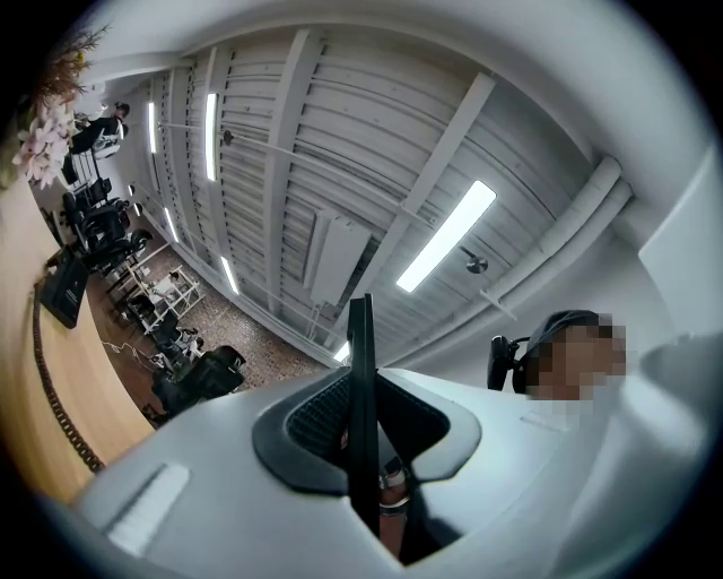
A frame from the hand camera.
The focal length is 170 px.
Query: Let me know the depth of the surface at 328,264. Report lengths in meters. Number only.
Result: 2.250
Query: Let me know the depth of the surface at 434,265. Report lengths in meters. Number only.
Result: 1.432
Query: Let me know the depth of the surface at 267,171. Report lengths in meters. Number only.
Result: 1.670
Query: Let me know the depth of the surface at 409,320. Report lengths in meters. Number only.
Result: 2.811
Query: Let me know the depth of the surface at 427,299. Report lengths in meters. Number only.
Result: 2.392
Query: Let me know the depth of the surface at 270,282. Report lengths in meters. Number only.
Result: 3.157
